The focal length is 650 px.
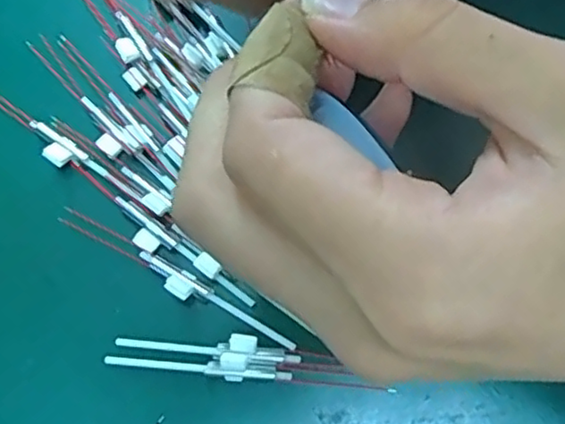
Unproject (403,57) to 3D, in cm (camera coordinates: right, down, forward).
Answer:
(2.2, -2.8, 11.8)

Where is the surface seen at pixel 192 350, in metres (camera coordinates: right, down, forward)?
(-0.029, 0.045, 0.209)

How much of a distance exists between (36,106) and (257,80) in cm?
14.7

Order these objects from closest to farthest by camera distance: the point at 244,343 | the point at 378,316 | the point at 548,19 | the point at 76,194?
the point at 378,316 → the point at 244,343 → the point at 76,194 → the point at 548,19

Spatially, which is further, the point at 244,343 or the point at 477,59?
the point at 244,343

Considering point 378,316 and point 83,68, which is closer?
point 378,316

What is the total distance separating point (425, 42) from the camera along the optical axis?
11.5cm

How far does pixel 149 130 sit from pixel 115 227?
0.037 meters

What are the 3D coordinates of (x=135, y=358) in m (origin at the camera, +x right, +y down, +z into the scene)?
(-0.048, 0.047, 0.210)

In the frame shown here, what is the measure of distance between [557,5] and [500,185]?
0.203 meters

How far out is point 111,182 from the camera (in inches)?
8.91

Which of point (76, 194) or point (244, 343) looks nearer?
point (244, 343)

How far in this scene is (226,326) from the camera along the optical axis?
212 mm

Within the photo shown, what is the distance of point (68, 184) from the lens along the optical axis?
9.02 inches

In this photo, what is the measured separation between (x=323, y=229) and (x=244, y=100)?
2.9cm

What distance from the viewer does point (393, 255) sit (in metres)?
0.096

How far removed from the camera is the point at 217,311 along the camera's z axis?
0.705ft

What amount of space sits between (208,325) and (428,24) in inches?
5.16

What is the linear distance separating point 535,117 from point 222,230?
0.193 ft

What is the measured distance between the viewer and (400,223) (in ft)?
0.318

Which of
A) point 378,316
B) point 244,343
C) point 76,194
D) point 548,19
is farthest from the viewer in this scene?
point 548,19

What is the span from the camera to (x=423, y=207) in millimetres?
99

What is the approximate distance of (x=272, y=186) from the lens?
108 millimetres
